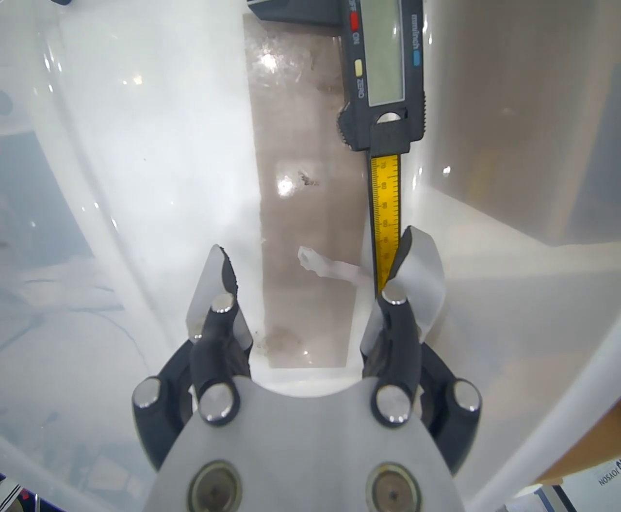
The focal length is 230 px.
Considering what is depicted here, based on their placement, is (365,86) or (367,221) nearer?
(365,86)

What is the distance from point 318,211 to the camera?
0.127 meters

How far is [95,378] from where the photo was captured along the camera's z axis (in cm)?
19.4

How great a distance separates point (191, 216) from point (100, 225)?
56 mm

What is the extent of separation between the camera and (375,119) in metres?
0.093

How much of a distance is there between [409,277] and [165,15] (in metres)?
0.146

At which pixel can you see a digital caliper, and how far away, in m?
(384, 83), 0.087 m

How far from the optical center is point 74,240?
13.1 centimetres

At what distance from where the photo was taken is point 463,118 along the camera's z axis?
0.310ft

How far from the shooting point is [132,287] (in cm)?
14.8

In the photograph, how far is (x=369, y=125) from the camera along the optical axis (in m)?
0.093

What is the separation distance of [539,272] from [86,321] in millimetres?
311

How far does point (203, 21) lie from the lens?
3.45 inches

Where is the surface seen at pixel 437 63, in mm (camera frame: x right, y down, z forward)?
(54, -78, 94)

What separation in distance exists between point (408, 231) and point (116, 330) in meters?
0.211

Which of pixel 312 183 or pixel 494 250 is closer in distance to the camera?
pixel 312 183

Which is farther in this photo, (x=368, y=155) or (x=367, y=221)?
(x=367, y=221)

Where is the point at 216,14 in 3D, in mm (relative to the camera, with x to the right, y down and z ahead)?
(-39, -94, 87)
